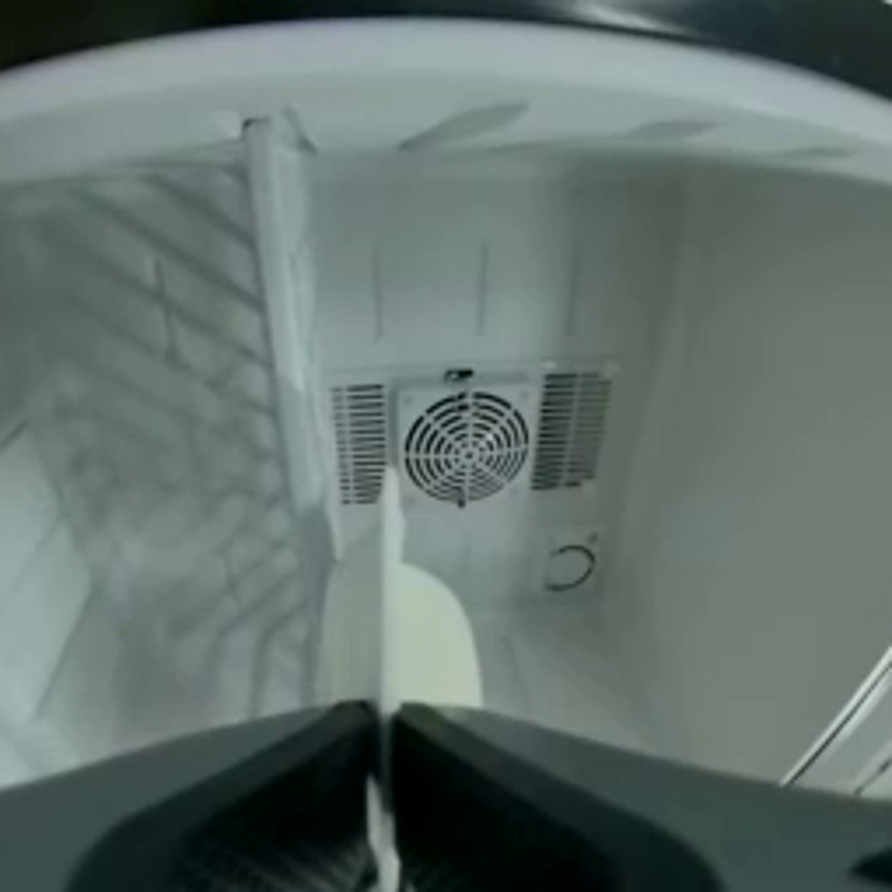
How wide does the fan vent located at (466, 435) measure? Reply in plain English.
The estimated width of the fan vent located at (466, 435) is 3 in.
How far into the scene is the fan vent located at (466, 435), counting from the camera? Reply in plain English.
The camera sees the fan vent located at (466, 435) at a depth of 13 in.
